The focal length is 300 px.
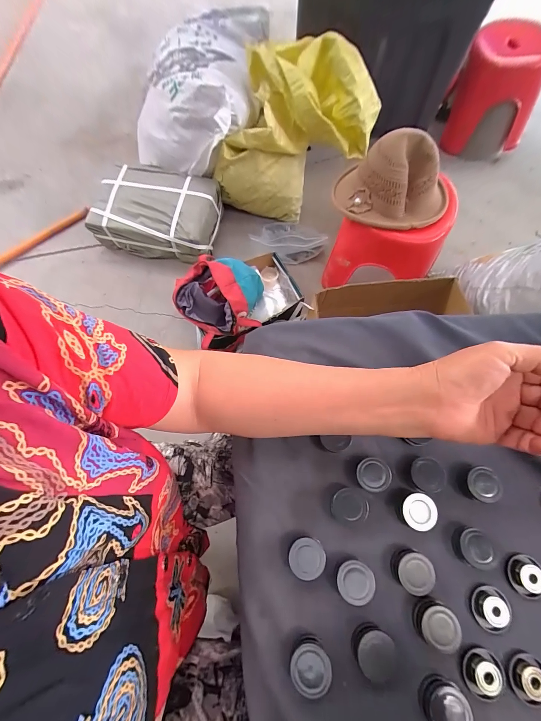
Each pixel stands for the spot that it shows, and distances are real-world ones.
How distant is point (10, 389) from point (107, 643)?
7.02 inches

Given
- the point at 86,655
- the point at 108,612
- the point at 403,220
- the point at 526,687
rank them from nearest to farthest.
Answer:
the point at 86,655, the point at 108,612, the point at 526,687, the point at 403,220

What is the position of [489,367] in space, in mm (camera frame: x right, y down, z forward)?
(160, 5, 218)

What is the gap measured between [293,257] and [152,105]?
58.9 cm

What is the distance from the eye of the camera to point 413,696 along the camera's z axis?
0.247 m

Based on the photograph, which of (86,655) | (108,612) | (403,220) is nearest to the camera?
(86,655)

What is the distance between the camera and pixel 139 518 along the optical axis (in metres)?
0.250

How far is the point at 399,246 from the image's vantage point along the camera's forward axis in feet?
2.506

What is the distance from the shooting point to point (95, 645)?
0.188 metres

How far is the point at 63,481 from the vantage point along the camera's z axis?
19.2 centimetres

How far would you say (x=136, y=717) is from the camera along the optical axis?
197 mm

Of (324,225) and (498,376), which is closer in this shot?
(498,376)

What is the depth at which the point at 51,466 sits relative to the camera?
0.621ft

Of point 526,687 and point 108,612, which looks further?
point 526,687

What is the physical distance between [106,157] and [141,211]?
1.428 ft

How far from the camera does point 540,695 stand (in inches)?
9.55

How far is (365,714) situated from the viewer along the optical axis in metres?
0.242

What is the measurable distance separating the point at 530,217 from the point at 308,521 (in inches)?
60.52

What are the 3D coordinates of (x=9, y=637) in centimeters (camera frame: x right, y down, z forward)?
(-12.5, 13.2, 14.2)

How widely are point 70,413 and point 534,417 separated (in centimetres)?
36.4

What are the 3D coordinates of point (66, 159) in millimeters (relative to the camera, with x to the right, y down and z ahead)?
(-768, -759, 1120)

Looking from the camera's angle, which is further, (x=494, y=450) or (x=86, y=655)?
(x=494, y=450)
